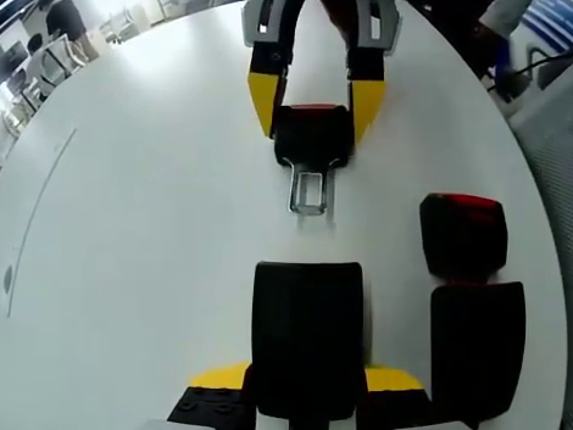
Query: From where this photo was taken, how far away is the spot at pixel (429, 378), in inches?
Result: Somewhere near 4.3 in.
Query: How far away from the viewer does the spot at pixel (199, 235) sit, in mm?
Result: Approximately 172 mm.
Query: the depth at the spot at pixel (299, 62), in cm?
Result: Roughly 25.9 cm from the viewpoint.
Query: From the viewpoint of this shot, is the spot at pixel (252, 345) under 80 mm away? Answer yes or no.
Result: No.
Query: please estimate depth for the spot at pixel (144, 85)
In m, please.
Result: Close to 0.302 m.
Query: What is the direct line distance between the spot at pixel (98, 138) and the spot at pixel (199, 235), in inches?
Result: It comes to 9.5 in.
